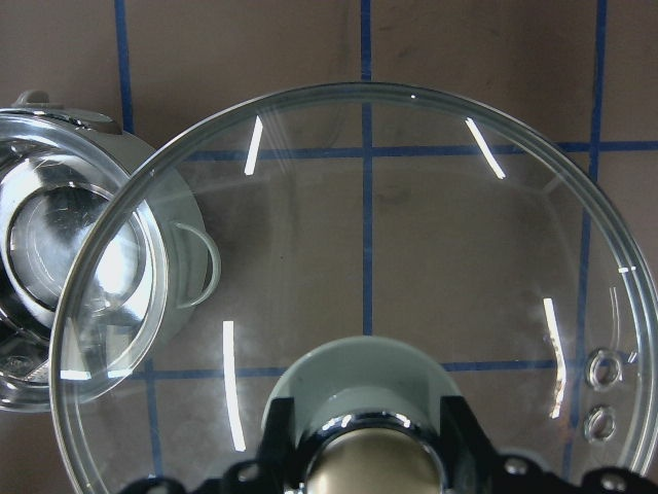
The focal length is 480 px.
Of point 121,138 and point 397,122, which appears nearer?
point 121,138

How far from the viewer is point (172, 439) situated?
0.446 meters

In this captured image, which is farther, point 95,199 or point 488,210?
point 488,210

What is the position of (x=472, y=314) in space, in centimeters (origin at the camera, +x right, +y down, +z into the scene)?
(14.7, 7.6, 51.1)

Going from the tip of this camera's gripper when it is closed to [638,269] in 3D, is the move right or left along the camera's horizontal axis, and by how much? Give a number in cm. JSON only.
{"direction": "right", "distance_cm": 11.6}

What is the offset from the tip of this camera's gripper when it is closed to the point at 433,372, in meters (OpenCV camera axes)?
(0.022, -0.018, -0.002)

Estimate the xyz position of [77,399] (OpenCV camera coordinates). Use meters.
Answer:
(-0.106, 0.064, 0.195)

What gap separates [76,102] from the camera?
1.566 ft

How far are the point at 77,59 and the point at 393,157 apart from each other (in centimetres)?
32.9

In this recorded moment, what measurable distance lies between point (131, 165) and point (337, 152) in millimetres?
194

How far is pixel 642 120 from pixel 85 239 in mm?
532

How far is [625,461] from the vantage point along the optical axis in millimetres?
210

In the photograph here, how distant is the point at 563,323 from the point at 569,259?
0.068 m

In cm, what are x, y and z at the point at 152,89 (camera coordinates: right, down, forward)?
(-18.4, -15.6, 47.7)

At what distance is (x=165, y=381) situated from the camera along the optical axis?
1.416 ft

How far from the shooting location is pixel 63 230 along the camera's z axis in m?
0.459

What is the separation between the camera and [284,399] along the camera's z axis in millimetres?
150

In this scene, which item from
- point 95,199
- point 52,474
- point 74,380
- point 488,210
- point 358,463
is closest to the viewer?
point 358,463

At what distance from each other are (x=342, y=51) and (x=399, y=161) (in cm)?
12.2

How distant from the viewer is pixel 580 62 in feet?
1.577

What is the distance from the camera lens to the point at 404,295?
50.7cm

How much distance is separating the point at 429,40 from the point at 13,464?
652mm

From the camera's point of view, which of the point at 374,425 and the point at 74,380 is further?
the point at 74,380

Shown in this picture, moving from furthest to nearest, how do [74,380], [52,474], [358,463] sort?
[52,474], [74,380], [358,463]

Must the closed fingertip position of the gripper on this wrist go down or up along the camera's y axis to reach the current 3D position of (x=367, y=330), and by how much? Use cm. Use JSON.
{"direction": "down", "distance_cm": 3.4}

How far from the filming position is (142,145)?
1.430 feet

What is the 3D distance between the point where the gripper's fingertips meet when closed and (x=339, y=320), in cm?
35.1
